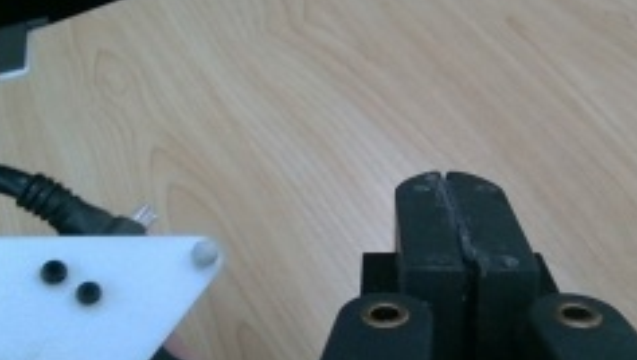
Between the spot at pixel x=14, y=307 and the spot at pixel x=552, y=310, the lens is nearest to the spot at pixel x=552, y=310.
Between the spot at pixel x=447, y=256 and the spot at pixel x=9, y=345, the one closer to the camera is the spot at pixel x=447, y=256.
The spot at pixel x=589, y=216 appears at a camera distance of 26.1cm.
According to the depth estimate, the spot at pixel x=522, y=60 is 33.1cm from the camera.
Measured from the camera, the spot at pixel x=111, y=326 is 11.4cm away.
